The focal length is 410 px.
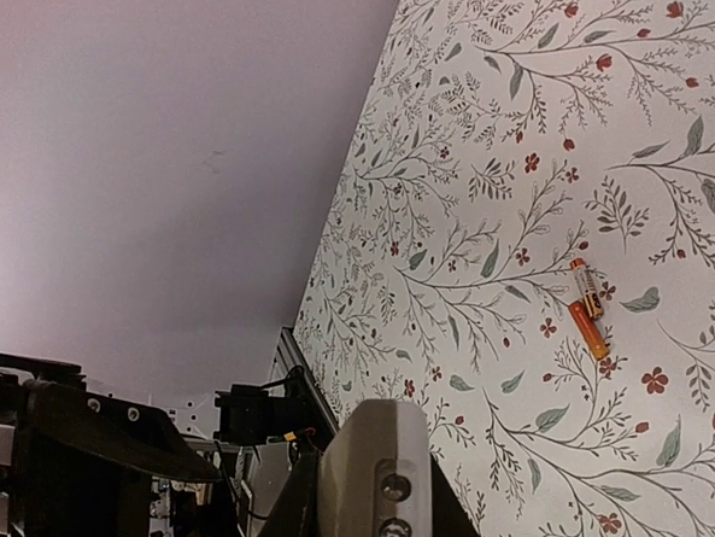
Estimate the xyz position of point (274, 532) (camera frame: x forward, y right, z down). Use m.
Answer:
(0.063, -0.015, 0.047)

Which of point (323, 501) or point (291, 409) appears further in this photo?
point (291, 409)

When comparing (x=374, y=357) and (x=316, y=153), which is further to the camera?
(x=316, y=153)

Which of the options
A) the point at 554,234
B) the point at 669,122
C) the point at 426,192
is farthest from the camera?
the point at 426,192

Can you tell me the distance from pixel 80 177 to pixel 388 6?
61.3 cm

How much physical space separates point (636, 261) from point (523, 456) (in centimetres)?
16.1

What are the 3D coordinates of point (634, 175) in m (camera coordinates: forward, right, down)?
(0.226, 0.184, -0.061)

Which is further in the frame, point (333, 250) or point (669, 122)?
point (333, 250)

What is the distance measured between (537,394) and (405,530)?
0.249 m

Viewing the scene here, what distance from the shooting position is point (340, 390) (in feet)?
1.768

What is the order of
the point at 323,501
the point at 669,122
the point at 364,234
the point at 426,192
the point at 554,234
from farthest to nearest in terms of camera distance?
the point at 364,234 → the point at 426,192 → the point at 554,234 → the point at 669,122 → the point at 323,501

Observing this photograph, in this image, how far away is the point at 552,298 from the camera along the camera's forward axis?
276mm

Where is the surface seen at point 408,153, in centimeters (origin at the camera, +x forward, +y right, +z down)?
(49.2, 6.2, -14.1)

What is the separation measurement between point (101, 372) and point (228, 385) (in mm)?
263

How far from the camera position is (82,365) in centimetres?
66.0

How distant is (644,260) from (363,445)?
233 mm

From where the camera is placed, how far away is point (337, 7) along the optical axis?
61.4 centimetres

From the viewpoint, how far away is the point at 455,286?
37.8cm

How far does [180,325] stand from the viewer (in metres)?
0.714

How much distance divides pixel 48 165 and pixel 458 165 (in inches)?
24.39

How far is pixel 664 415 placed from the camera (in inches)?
7.19

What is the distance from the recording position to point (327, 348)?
1.971 ft

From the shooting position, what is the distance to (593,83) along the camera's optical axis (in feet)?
0.851
